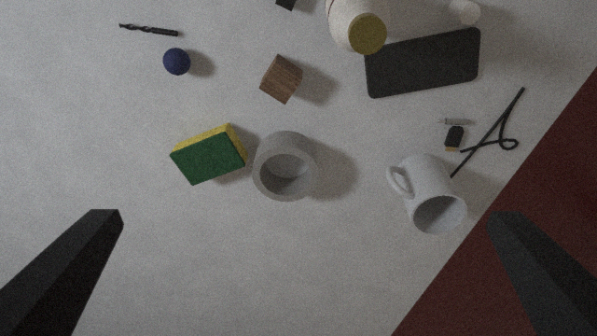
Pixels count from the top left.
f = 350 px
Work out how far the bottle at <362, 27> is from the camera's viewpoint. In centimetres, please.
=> 27.3 centimeters
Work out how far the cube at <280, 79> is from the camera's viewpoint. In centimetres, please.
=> 44.1 centimeters
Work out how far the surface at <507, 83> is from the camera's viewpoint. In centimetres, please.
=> 47.7 centimeters
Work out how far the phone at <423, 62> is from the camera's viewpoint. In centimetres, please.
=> 45.6 centimeters
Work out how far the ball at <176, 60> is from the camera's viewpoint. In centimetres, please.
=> 43.8 centimeters
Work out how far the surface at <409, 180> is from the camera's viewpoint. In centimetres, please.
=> 50.8 centimeters
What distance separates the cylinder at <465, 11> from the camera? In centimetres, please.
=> 39.1 centimeters
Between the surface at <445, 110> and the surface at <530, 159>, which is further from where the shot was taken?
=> The surface at <530, 159>
